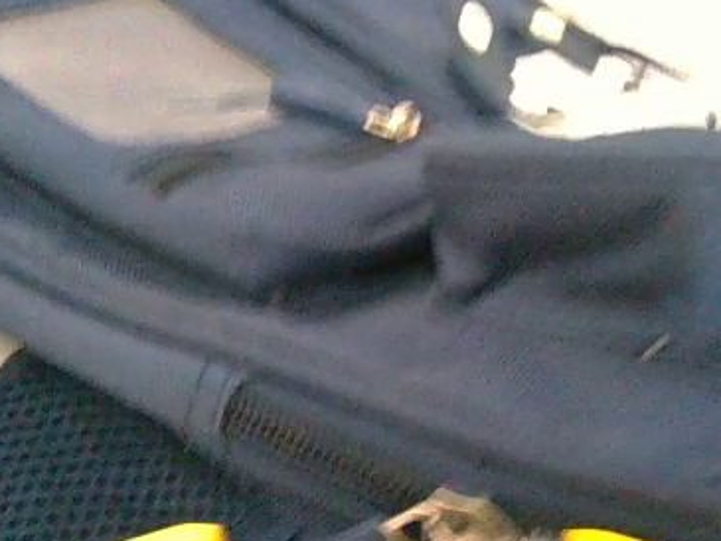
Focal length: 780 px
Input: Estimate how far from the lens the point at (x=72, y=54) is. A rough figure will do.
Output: ~9in.
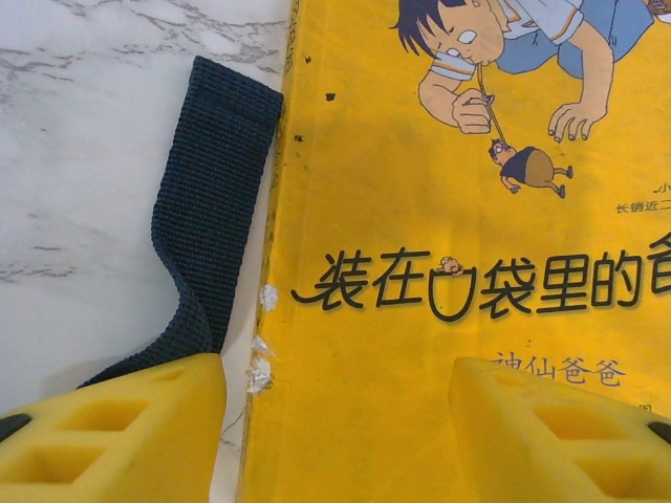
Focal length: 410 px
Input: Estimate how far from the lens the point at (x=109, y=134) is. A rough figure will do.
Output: ~4in.
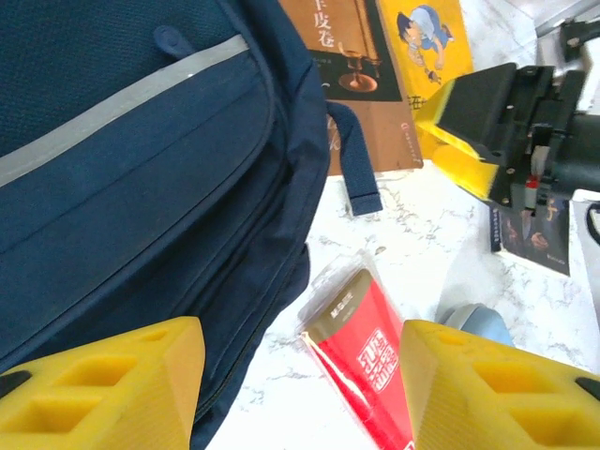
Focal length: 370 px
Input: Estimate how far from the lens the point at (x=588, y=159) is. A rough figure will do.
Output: ~9in.
